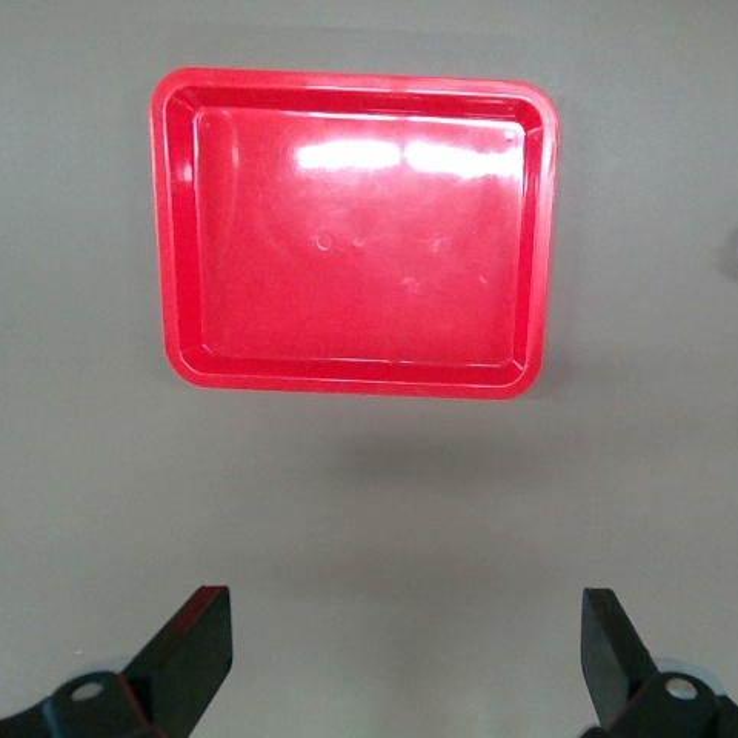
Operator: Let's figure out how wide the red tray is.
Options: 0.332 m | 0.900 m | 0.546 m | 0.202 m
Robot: 0.332 m
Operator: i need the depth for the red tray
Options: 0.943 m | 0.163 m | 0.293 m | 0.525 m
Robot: 0.525 m
